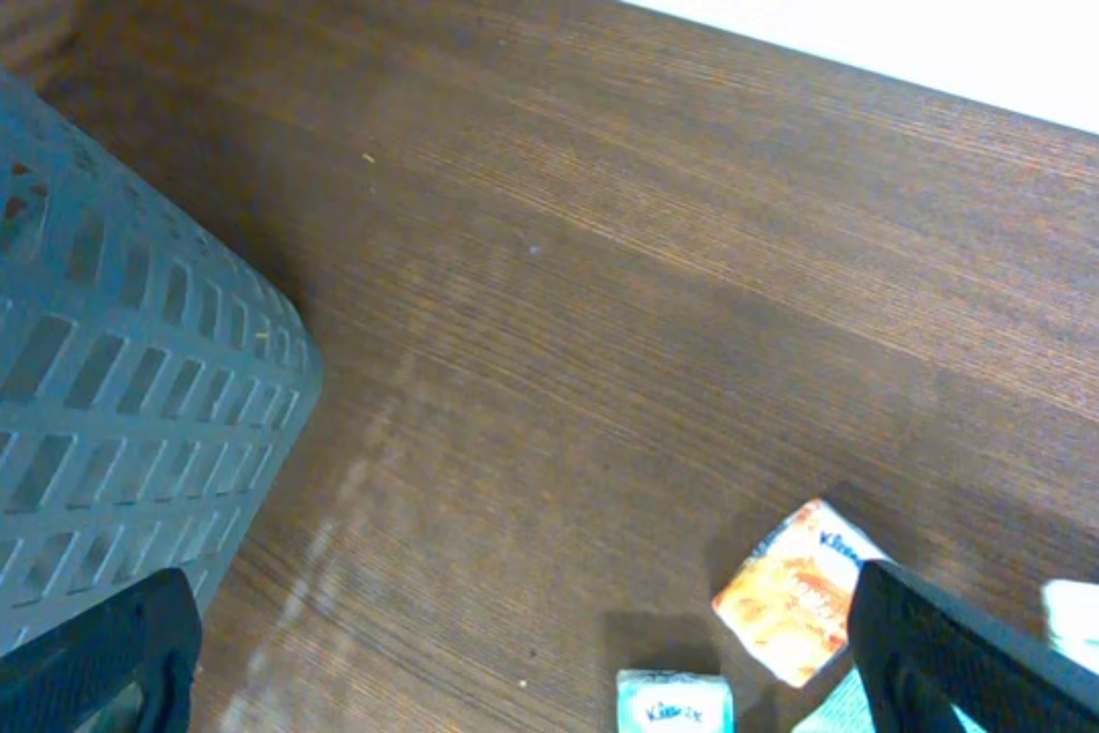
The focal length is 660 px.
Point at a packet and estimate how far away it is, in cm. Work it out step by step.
Location: (782, 603)
Edge pixels: (752, 652), (858, 531)
Size in pixels = √((858 - 752)² + (652 - 531)²) = 161 px
Real size ≈ 7.7 cm
Depth = focal length · real size / size in pixels = 660 · 7.7 / 161 = 31.6 cm
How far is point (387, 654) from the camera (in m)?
0.37
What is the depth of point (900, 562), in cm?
33.3
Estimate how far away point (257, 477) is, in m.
0.36
